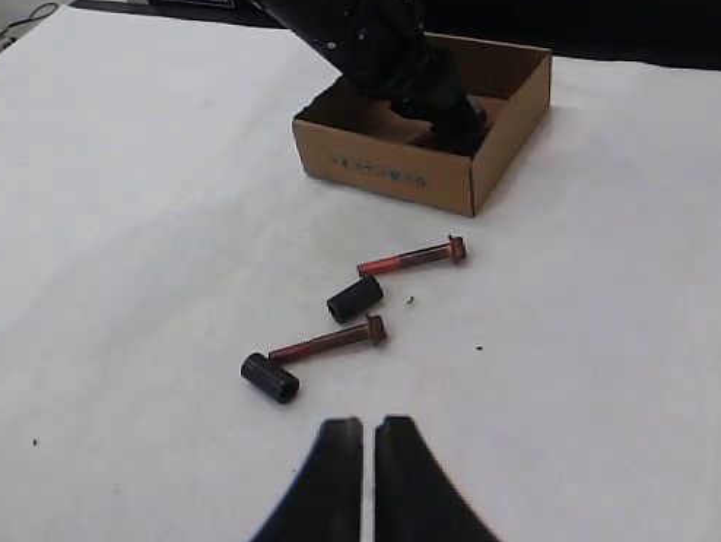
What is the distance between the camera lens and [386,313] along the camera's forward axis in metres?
0.459

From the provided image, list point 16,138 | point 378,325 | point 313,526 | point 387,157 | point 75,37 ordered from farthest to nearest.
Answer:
point 75,37
point 16,138
point 387,157
point 378,325
point 313,526

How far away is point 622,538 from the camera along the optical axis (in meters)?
0.342

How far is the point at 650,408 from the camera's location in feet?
1.263

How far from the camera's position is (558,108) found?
57.8 cm

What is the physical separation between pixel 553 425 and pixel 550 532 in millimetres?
58

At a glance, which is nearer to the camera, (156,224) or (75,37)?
(156,224)

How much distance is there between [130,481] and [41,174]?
1.124 feet

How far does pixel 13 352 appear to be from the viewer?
491 mm

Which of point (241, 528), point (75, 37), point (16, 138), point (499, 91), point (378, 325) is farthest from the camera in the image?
point (75, 37)

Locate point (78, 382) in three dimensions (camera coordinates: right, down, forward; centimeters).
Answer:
(-18.1, 7.1, 46.4)

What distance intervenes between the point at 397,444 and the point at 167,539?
31.9 centimetres

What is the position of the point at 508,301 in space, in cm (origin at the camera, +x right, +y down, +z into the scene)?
(9.3, 1.9, 45.0)

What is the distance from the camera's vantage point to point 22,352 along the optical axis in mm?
490

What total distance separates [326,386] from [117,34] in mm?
565

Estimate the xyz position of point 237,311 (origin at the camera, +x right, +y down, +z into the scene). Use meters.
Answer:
(-0.083, 0.027, 0.482)

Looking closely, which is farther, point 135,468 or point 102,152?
point 102,152

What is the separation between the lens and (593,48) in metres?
0.660

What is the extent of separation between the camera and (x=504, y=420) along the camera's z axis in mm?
394

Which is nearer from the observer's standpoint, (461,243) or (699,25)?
(461,243)

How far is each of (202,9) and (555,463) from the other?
70.1cm

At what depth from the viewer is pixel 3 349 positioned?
1.624 feet

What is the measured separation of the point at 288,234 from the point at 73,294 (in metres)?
0.160
